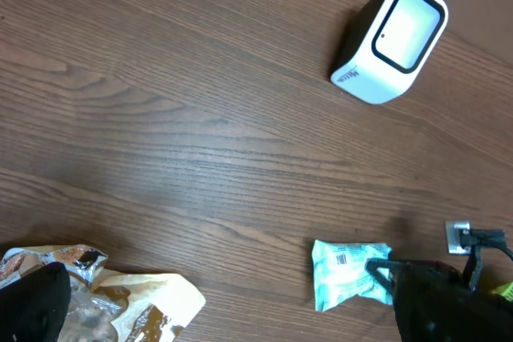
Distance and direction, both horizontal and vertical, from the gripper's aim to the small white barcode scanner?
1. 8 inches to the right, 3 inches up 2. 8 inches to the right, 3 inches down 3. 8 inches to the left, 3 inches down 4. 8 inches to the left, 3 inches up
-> 1. 8 inches to the right, 3 inches up
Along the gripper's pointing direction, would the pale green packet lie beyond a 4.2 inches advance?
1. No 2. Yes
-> 2. Yes
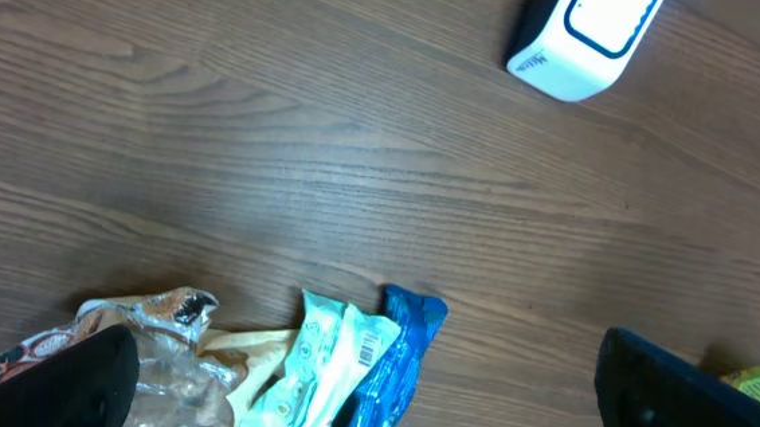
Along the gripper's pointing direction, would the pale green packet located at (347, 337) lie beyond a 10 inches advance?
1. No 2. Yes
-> 1. No
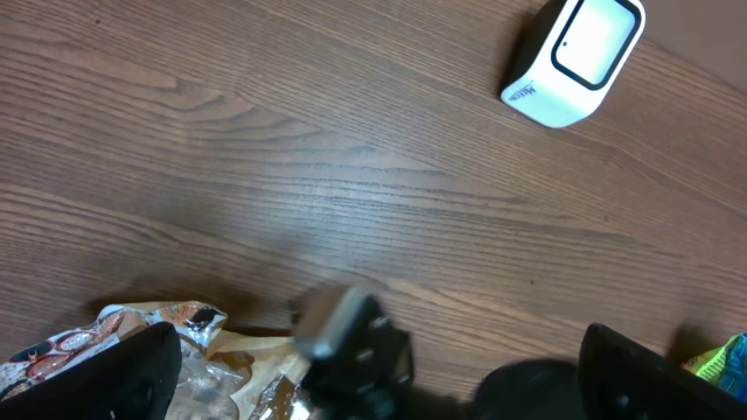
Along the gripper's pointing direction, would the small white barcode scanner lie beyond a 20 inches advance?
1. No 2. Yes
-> 1. No
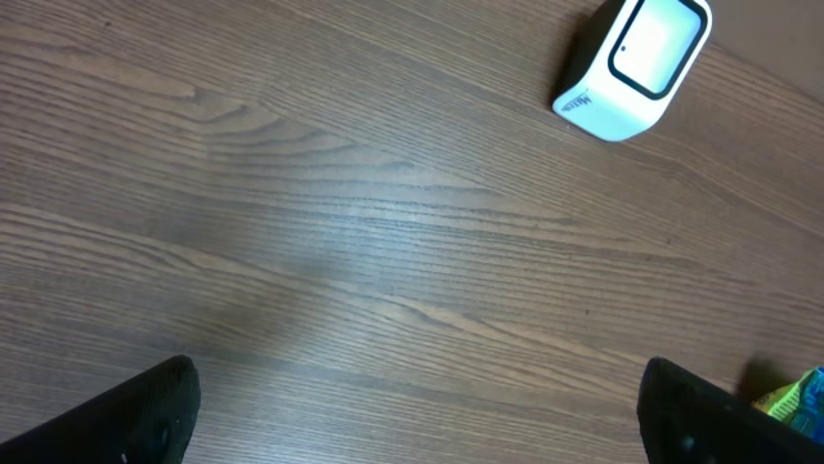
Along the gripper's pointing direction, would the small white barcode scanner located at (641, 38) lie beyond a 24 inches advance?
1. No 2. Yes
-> 1. No
